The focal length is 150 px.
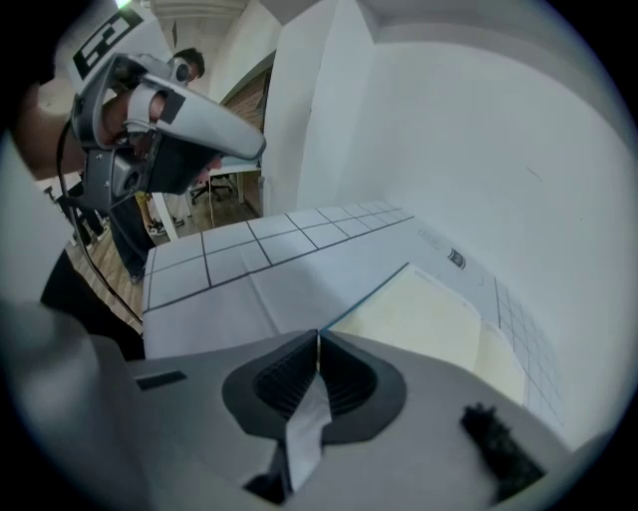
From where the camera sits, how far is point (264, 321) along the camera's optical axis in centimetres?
13.0

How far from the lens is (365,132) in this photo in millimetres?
438

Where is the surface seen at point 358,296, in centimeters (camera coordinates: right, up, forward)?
(4.5, -5.0, 17.0)

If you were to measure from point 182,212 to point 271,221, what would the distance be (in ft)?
5.823

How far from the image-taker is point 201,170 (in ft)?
0.325

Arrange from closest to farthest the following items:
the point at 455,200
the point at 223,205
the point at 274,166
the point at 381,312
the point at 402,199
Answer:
the point at 381,312 → the point at 455,200 → the point at 402,199 → the point at 274,166 → the point at 223,205

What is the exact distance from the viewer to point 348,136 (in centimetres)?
46.5

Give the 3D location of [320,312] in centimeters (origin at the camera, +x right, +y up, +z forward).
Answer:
(0.0, -6.0, 14.8)

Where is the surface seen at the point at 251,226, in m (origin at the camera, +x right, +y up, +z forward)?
(-0.110, 0.046, 0.227)

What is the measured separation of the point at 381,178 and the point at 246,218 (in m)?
1.416

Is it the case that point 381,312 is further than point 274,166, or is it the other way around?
point 274,166

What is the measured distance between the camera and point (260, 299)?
145 millimetres

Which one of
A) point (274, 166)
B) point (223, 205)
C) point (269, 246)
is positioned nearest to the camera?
point (269, 246)

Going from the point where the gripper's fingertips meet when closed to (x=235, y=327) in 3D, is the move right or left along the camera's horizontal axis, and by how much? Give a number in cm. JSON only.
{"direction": "left", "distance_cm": 7.1}

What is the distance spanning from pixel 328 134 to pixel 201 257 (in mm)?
516

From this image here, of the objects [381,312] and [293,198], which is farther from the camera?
[293,198]

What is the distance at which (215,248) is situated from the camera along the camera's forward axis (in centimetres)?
18.0

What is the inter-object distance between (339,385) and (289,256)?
152 mm

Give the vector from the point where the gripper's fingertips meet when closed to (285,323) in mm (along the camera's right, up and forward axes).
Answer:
(-26, -12, 26)

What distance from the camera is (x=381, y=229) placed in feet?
1.003

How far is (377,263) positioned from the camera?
21.8 cm

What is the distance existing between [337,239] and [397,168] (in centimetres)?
37.0

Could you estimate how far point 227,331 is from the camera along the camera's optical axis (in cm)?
11.5

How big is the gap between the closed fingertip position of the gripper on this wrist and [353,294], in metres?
0.079

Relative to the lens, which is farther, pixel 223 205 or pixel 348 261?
pixel 223 205

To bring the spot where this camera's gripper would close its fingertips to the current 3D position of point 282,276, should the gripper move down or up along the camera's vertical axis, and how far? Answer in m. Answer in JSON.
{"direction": "up", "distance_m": 0.027}

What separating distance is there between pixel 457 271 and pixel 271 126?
839 millimetres
